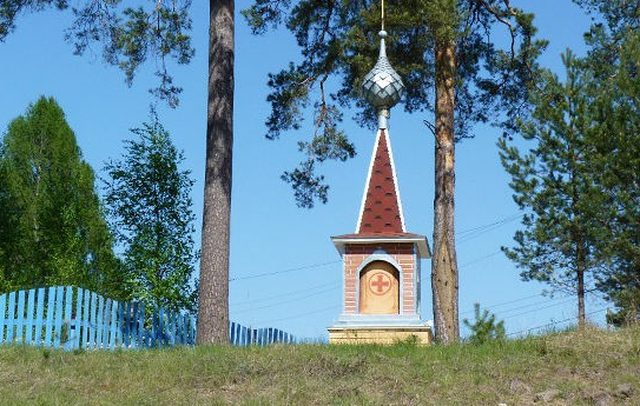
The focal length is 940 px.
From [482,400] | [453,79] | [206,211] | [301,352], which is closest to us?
[482,400]

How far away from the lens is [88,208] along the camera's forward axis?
27901 mm

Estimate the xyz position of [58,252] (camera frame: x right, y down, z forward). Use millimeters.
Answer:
(-6935, 1307, 25456)

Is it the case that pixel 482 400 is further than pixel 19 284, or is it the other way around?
pixel 19 284

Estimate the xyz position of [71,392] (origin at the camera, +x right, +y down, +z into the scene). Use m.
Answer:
(-2.88, 2.20, 11.18)

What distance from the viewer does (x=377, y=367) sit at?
37.6ft

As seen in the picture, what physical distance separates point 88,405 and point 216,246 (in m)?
4.32

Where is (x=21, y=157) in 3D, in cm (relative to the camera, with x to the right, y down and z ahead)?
(-944, -147, 3037)

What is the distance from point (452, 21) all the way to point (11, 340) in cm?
882

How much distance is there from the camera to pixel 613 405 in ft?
32.4

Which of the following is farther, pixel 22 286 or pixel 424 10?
pixel 22 286

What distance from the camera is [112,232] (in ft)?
75.5

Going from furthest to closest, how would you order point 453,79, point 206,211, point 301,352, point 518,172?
point 518,172 → point 453,79 → point 206,211 → point 301,352

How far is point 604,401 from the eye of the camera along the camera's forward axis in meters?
9.94

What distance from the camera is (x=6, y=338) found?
14884 mm

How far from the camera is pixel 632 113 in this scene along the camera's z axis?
2056 centimetres

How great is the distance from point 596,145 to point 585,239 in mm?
2229

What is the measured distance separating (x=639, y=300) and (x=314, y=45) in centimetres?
905

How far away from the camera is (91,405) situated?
1057 cm

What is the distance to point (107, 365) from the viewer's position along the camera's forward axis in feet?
39.9

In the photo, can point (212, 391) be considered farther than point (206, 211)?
No

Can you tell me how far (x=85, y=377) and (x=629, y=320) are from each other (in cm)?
739

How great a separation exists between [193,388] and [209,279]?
3.44 meters
